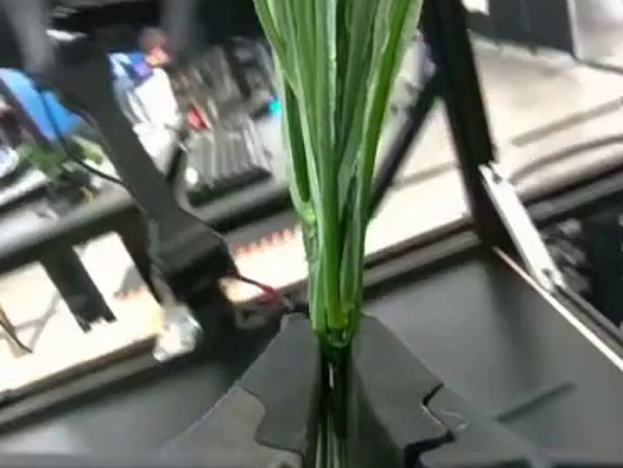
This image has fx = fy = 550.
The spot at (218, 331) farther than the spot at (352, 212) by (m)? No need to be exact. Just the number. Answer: 0.58
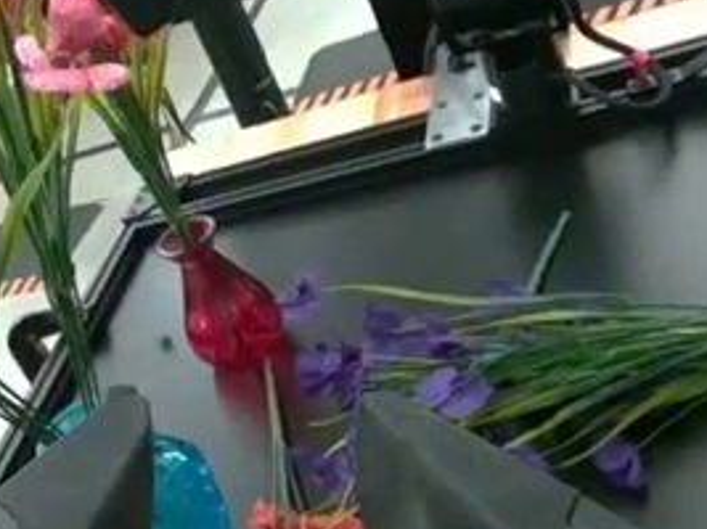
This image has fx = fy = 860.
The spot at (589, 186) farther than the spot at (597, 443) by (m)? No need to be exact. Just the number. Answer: 0.18
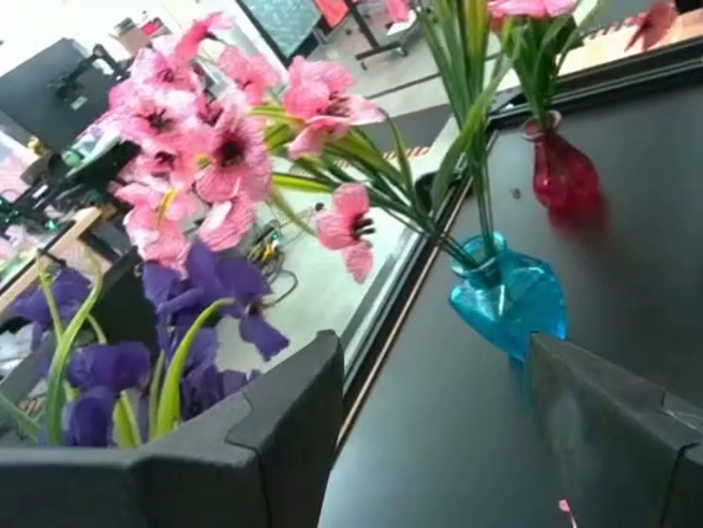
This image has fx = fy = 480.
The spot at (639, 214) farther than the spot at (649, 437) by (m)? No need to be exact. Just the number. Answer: 0.39
